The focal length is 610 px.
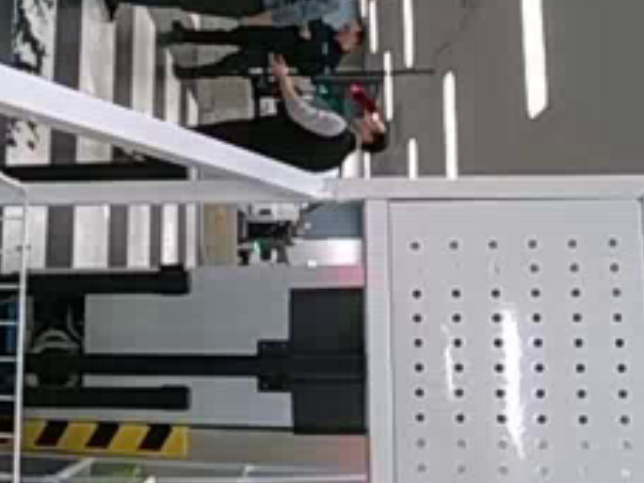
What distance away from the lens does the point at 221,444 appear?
6.716 ft

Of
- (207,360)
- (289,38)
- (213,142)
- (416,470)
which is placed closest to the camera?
(213,142)

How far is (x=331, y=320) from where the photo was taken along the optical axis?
1.432 metres

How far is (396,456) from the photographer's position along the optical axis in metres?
0.405

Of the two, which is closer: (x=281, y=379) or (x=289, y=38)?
(x=281, y=379)

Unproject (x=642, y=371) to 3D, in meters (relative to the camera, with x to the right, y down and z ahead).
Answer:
(0.198, 0.082, 0.421)

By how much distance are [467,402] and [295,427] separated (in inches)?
43.00

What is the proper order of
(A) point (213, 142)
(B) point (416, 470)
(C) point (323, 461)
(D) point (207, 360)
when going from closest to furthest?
(A) point (213, 142), (B) point (416, 470), (D) point (207, 360), (C) point (323, 461)

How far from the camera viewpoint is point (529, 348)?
0.419 meters

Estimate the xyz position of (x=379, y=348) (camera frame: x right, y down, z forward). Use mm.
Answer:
(36, 71, 413)

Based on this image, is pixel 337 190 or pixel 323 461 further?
pixel 323 461

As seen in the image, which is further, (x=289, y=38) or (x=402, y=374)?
(x=289, y=38)

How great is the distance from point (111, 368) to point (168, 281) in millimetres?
338

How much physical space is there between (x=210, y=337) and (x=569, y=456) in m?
1.789

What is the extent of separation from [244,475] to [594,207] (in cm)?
160.8

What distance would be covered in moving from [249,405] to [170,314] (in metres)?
0.418

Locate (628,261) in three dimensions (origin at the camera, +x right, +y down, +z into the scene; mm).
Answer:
(193, 13, 430)

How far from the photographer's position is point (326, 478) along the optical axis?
179.0 centimetres

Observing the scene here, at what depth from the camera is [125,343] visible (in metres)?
2.094

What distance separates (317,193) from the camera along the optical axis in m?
0.419

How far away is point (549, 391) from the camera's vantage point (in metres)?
0.416

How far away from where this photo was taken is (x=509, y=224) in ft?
1.407

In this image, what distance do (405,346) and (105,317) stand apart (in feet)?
6.223
